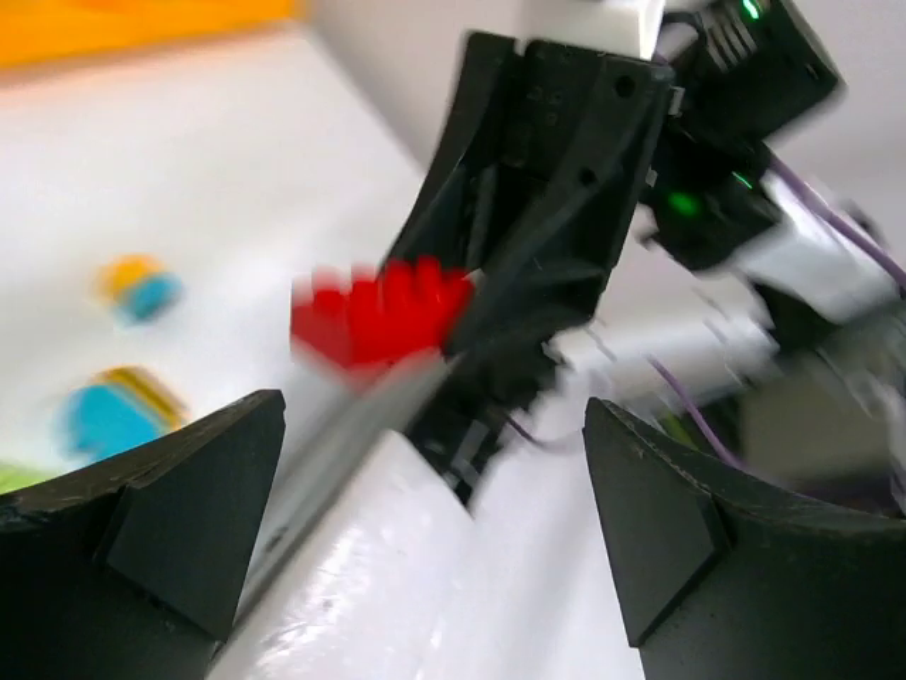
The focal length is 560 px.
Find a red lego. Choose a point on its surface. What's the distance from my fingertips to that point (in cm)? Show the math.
Where the fingertips would meet: at (430, 407), depth: about 14.9 cm
Red lego: at (394, 315), depth: about 18.1 cm
Ahead = object depth - fingertip depth = 18.1 - 14.9 = 3.2 cm
Right of the fingertips: about -1.3 cm
Down from the fingertips: about -2.6 cm
Distance = sqrt(ahead^2 + right^2 + down^2) = sqrt(3.2^2 + (-1.3)^2 + (-2.6)^2) = 4.3 cm
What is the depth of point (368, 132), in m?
0.735
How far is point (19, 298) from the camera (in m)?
0.382
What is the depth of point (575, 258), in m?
0.228
